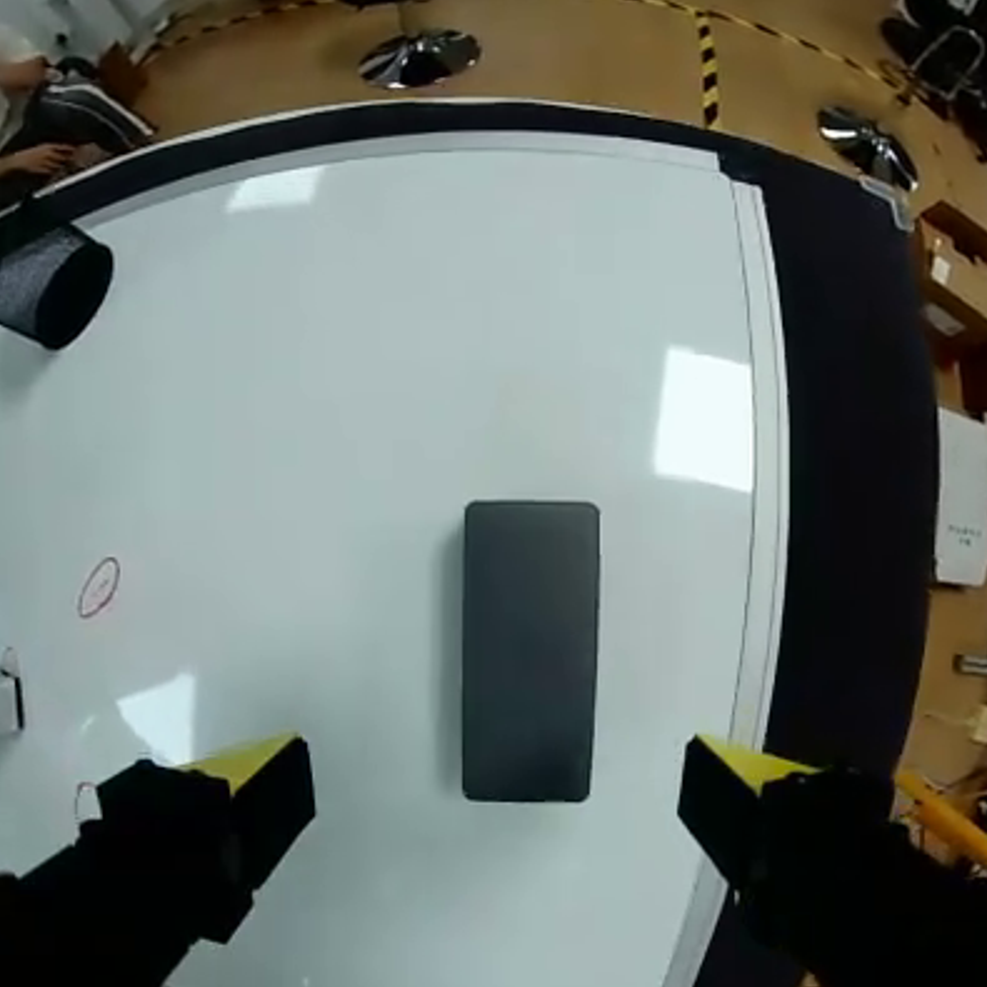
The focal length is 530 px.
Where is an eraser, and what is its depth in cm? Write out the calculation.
Position in the image: (530, 615)
Opposite edges: (527, 801), (532, 501)
Apparent size = √((532 - 527)² + (801 - 501)²) = 300 px
Real size ≈ 10.9 cm
Depth = focal length × real size / apparent size = 530 × 10.9 / 300 = 19.3 cm
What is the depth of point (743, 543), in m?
0.207
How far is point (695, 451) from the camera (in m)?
0.211
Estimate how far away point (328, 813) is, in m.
0.222
